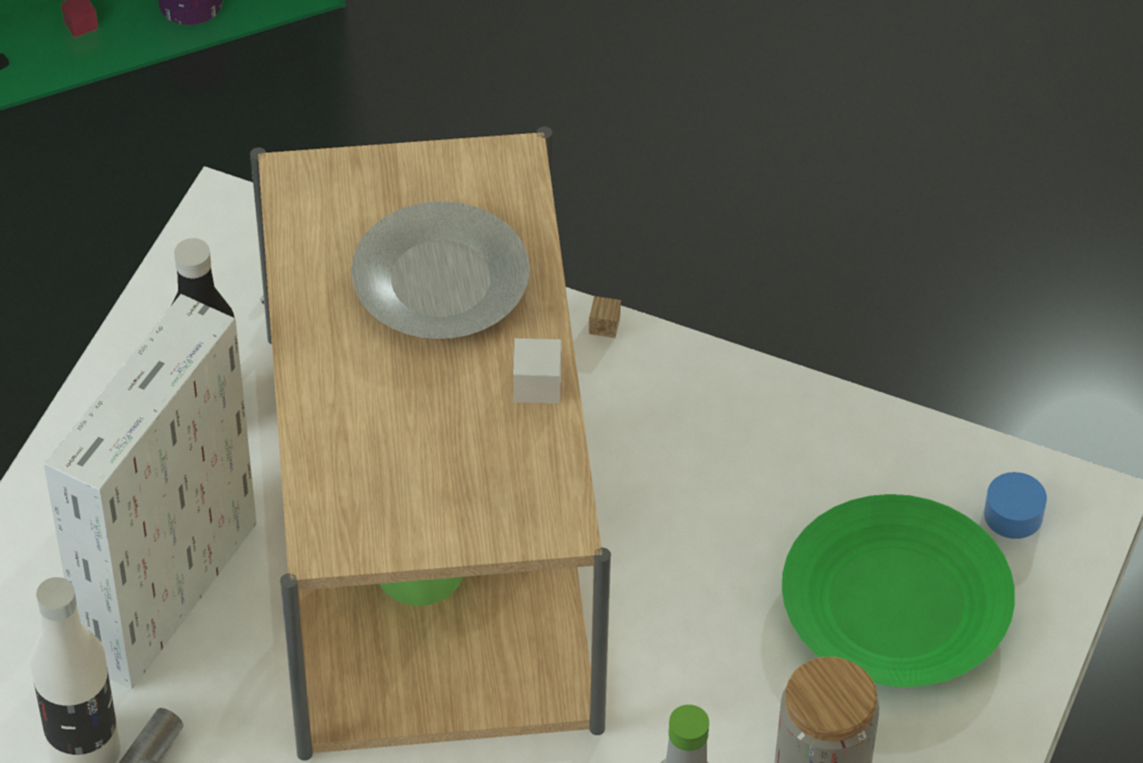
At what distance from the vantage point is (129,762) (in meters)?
2.92

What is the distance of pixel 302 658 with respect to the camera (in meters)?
2.84

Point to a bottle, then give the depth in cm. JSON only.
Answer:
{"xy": [71, 682], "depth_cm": 283.1}

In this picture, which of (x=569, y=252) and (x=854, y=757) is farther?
(x=569, y=252)

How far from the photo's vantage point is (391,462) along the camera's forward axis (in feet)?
9.29

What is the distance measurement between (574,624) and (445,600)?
11.3cm

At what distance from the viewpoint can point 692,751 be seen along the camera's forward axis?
263.7 centimetres

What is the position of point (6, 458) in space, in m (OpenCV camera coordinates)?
(-0.650, 0.089, 4.089)

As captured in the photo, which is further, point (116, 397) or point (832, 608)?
point (832, 608)

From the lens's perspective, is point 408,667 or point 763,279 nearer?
point 408,667

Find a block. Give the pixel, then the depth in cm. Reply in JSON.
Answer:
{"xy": [537, 371], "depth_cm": 284.1}

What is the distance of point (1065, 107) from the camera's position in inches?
174.78

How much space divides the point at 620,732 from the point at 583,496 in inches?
10.37

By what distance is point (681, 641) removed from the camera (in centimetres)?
303.4

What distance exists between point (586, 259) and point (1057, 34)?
0.71 metres

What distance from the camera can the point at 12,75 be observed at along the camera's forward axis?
14.585 feet

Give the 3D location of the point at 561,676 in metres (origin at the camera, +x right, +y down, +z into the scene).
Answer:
(-0.009, 0.249, 2.993)

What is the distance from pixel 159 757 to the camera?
294.0 centimetres

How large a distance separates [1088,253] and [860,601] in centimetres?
134.0
